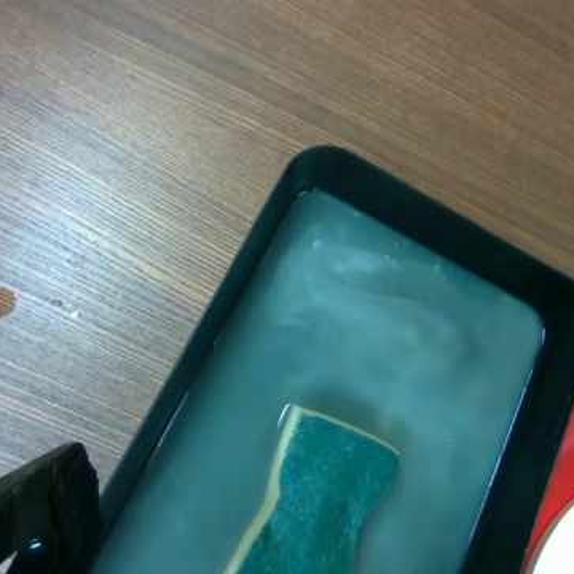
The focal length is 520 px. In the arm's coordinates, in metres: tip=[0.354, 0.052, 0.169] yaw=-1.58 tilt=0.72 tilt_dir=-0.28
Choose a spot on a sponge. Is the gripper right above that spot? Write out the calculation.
Sponge: pixel (321, 477)
Spot straight below the gripper: (272, 432)
Offset right in the picture ≈ 0.021 m
Offset up in the picture ≈ -0.019 m
Picture right, in the arm's axes = (cos(yaw), sin(yaw)) = (cos(-1.58), sin(-1.58)) = (-0.009, -1.000)
Picture up, in the arm's axes = (-sin(yaw), cos(yaw)) = (1.000, -0.009)
Move = offset right * picture right + offset up * picture up = 0.021 * (-0.009, -1.000) + (-0.019) * (1.000, -0.009) = (-0.019, -0.021) m
Goal = tip + move = (0.354, 0.052) + (-0.019, -0.021) = (0.335, 0.031) m
Distance to move = sqrt((-0.019)^2 + (-0.021)^2) = 0.028 m
Lined up (within 0.02 m)? 0.028 >= 0.02, so no
